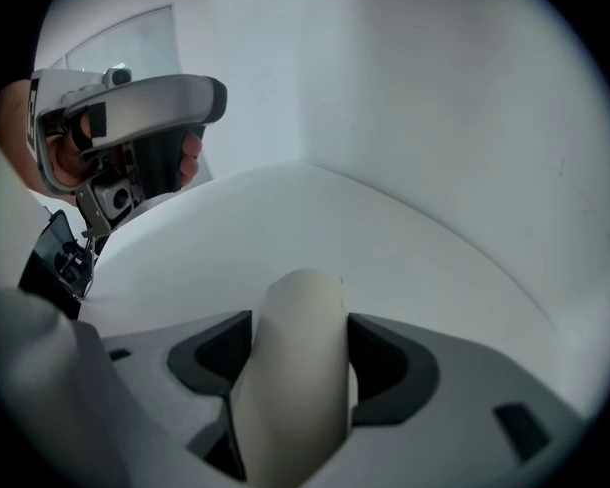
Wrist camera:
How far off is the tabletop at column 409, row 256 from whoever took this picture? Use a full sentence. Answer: The tabletop at column 409, row 256 sits 14.2 centimetres from the camera.
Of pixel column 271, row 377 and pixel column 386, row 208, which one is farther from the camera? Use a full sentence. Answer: Of pixel column 386, row 208 and pixel column 271, row 377, the camera is farther from pixel column 386, row 208.
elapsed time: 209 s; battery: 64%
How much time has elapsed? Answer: The elapsed time is 209 s.
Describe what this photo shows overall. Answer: A gripper at the bottom of the view has a pale, rounded object between its dark pads. Beyond it is a bare white surface with white walls behind. On the left, a hand holds a grey and black handheld device with small cameras on it.
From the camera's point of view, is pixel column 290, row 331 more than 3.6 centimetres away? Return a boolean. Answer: true
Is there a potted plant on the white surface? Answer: No, there isn't one.
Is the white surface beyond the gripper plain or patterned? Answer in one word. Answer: Plain
